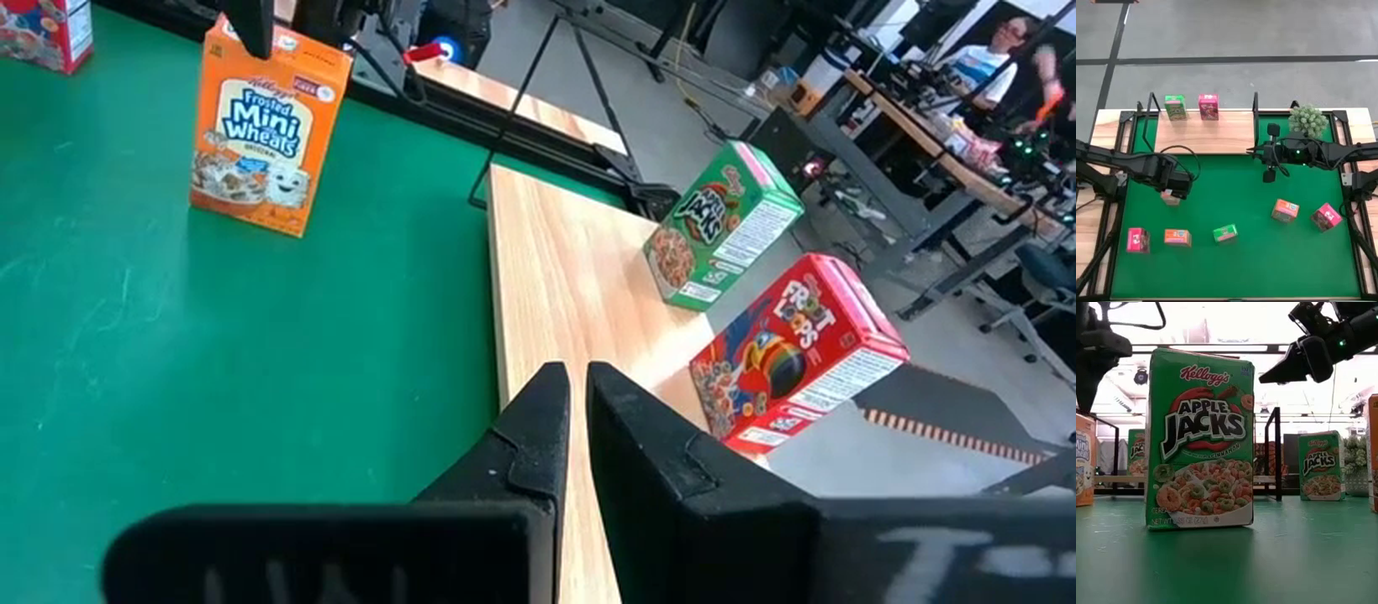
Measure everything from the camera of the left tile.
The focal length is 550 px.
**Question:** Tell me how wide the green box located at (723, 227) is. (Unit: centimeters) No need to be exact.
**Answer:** 8 centimeters or so.

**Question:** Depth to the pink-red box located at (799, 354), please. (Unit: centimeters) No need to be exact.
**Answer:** 33 centimeters, roughly.

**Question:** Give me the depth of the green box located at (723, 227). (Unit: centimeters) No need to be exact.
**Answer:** Somewhere near 41 centimeters.

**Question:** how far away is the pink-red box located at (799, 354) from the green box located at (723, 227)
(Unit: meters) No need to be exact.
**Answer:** I get 0.12 meters.

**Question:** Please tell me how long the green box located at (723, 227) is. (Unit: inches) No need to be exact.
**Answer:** I'd put the green box located at (723, 227) at 5 inches.

